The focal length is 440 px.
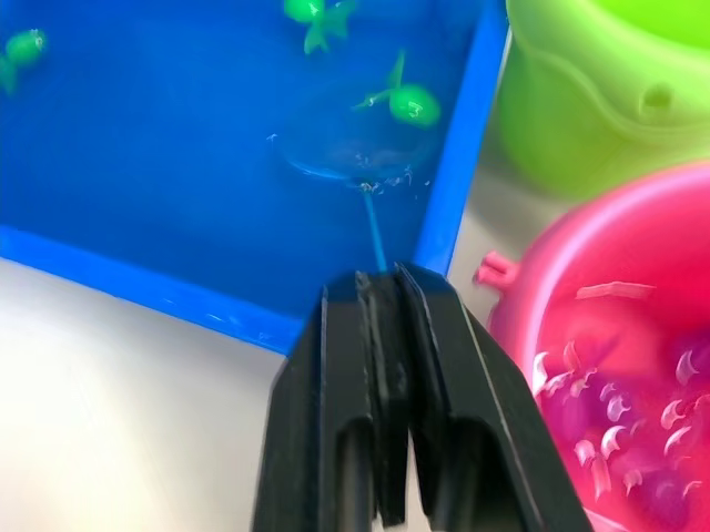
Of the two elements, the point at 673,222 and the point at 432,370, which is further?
the point at 673,222

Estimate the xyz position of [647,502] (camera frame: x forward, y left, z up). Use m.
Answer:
(0.142, -0.097, -0.080)

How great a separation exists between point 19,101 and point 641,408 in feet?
1.093

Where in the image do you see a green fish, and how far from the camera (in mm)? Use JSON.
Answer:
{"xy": [408, 103], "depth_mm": 191}

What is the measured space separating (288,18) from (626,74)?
0.175 metres

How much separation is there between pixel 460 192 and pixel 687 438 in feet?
0.393

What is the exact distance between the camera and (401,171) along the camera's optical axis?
7.31 inches

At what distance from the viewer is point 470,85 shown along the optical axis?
143 millimetres

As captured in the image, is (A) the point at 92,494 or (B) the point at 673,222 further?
(A) the point at 92,494

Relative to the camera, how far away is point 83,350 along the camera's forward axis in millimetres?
202

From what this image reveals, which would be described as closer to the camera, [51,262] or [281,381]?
[281,381]

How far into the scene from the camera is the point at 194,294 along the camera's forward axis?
0.119m

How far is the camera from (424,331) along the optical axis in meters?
0.065

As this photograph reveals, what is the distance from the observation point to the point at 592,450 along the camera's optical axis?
0.150 m

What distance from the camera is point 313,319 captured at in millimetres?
68

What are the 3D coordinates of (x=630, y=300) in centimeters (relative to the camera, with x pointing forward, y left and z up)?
(16.2, -10.4, -1.4)

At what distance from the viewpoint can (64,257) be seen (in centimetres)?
13.3

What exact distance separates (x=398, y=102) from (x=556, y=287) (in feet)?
0.381
